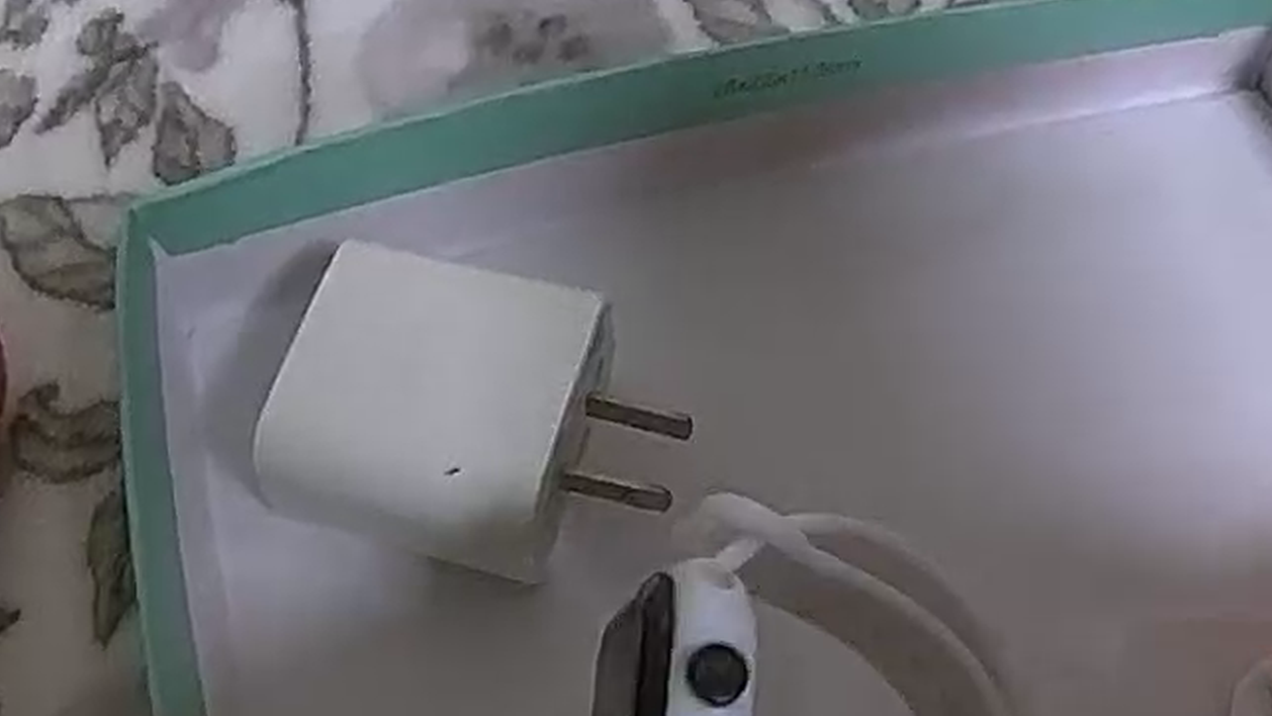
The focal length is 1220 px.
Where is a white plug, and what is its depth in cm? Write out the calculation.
Position in the image: (434, 406)
Endpoints: (436, 559), (515, 277)
Size in the image = √((515 - 436)² + (559 - 277)²) = 293 px
True size ≈ 4.2 cm
Depth = focal length · true size / size in the image = 1220 · 4.2 / 293 = 17.5 cm
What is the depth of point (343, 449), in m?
0.164
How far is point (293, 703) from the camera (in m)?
0.173
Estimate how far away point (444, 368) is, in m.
0.168
